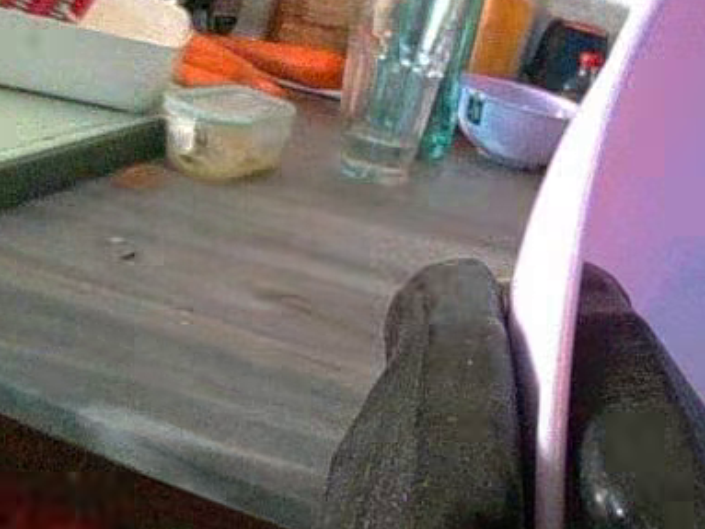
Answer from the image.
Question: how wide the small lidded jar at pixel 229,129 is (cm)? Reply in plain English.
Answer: Just about 7.9 cm.

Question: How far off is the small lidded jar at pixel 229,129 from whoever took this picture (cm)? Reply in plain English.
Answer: It's about 45.5 cm away.

